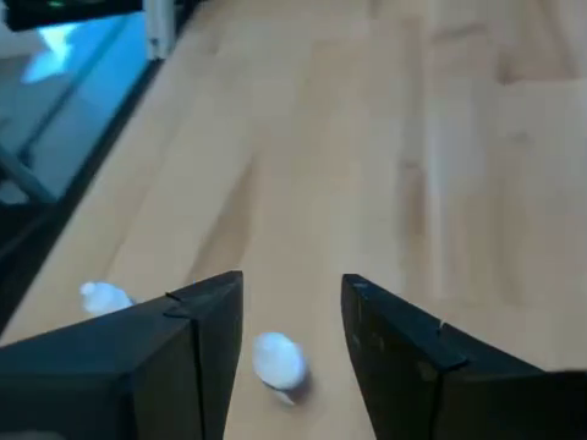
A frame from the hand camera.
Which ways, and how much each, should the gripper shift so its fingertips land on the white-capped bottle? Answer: 0 cm to the left, then 4 cm down, then 2 cm forward
